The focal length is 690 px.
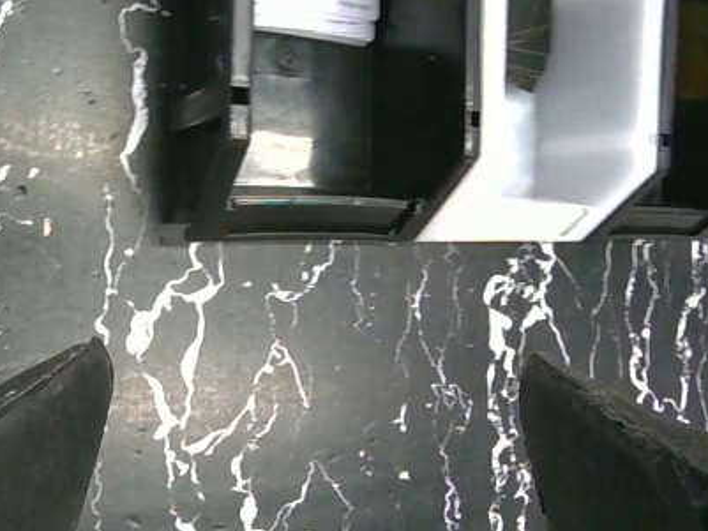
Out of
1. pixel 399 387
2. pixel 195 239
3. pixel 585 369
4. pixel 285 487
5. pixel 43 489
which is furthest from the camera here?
pixel 585 369

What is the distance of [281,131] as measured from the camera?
34.6 centimetres

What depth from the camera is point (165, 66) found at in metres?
0.316

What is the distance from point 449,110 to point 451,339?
150 mm

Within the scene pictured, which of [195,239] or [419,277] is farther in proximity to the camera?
[419,277]

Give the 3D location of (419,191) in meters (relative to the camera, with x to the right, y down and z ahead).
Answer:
(0.031, -0.036, 0.339)

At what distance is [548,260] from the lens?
0.450 meters

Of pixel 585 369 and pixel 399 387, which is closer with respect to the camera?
pixel 399 387

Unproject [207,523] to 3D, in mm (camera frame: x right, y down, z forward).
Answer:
(-73, 129, 342)

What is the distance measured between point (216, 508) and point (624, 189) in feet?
0.902

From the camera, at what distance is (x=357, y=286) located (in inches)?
14.88

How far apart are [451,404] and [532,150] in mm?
163

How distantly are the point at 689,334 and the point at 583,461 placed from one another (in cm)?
47.2

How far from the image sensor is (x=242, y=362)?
346 mm

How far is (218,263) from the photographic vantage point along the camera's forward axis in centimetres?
33.6

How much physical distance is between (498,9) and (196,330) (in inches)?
8.04

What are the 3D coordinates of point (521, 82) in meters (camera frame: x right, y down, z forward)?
(0.099, -0.108, 0.414)

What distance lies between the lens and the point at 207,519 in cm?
34.2

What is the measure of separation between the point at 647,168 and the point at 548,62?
9.2 centimetres

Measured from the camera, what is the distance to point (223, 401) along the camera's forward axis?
0.342 m

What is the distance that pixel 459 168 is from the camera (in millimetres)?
317

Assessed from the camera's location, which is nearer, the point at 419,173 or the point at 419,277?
the point at 419,173

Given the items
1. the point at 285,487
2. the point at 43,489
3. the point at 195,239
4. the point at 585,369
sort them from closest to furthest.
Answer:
the point at 43,489
the point at 195,239
the point at 285,487
the point at 585,369
